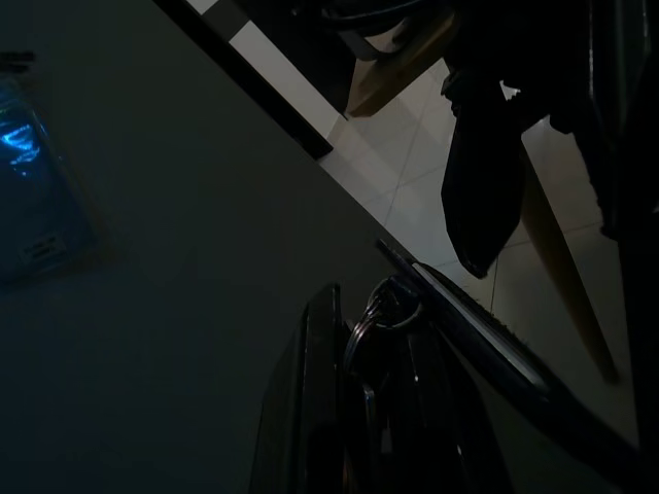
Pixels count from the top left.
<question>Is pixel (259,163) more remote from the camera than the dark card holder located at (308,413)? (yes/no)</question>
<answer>Yes.</answer>
